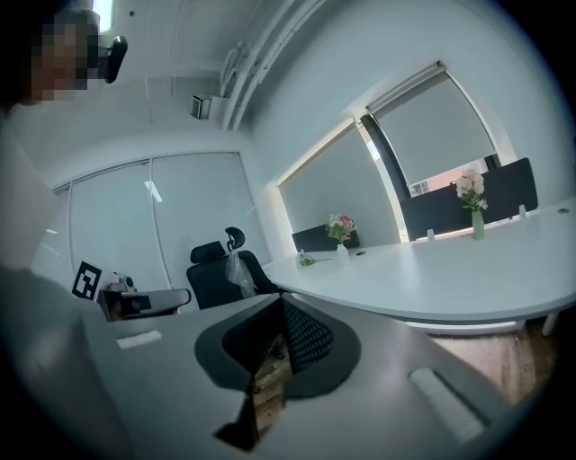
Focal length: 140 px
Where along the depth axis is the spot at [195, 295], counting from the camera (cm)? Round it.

105 centimeters.

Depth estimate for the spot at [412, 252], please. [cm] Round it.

52 centimeters.

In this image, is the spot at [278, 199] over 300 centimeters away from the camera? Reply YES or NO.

NO.

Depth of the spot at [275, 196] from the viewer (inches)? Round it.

74 inches.

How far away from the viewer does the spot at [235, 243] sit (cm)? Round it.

101 centimeters.

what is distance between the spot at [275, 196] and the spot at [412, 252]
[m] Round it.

1.66 meters.

